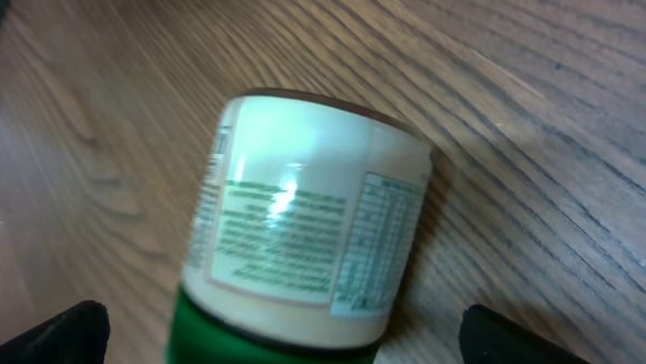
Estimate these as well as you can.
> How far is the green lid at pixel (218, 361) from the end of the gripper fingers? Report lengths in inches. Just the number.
0.8
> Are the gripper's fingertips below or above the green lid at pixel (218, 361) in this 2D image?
above
